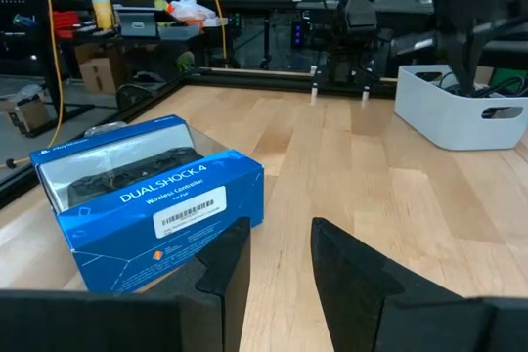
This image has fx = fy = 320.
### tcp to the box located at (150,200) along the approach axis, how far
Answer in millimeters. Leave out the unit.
135

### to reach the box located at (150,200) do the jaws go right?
no

